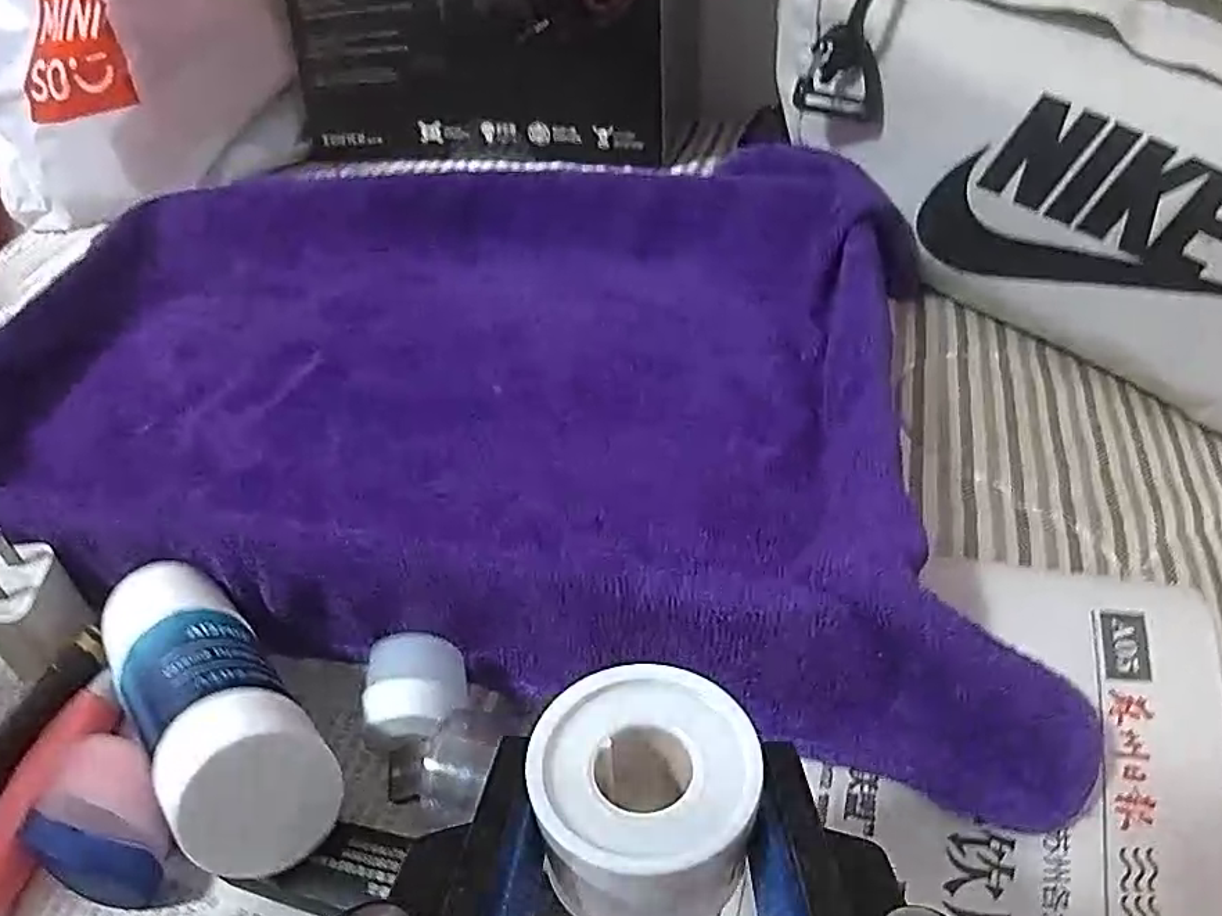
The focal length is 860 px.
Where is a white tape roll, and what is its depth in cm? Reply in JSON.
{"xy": [642, 771], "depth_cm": 10.7}
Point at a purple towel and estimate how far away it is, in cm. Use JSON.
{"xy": [564, 427], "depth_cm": 25.4}
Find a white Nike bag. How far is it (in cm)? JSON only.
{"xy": [1211, 133], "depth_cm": 20.0}
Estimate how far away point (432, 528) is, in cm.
22.6
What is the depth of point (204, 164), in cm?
40.6
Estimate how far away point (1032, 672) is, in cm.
15.7
